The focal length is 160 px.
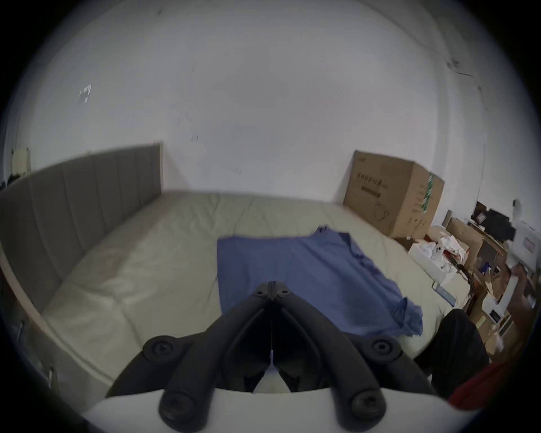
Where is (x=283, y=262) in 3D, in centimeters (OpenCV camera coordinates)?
(4.1, 14.7, 50.8)

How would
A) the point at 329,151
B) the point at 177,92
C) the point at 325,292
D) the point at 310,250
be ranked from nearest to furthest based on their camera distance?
the point at 325,292 < the point at 310,250 < the point at 177,92 < the point at 329,151

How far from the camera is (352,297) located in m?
0.379

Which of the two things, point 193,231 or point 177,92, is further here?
point 177,92

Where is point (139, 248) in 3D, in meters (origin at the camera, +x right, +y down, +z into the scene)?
(-0.457, 0.108, 0.432)

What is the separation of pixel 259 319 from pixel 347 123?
1.423 metres

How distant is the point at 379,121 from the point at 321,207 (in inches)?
39.20

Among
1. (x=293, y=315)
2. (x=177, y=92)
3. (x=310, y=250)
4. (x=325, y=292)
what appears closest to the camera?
(x=293, y=315)

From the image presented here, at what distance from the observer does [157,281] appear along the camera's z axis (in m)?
0.337

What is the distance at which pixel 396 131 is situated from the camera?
108.3cm

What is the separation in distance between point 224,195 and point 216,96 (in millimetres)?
704

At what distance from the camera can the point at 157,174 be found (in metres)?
0.882

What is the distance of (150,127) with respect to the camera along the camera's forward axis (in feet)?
2.745

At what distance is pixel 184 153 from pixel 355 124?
4.453ft

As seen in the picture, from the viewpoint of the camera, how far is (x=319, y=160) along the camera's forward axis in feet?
3.829

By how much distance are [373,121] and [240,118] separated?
3.674ft

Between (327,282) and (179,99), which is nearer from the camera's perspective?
(327,282)

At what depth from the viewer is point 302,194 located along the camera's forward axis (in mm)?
1267

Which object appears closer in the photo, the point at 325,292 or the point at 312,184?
the point at 325,292

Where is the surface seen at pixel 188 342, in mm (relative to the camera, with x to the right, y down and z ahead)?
(-36, 55, 50)

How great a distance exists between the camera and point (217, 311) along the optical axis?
12.15 inches

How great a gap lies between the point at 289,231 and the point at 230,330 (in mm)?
665

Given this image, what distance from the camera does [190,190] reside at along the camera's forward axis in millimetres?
1068
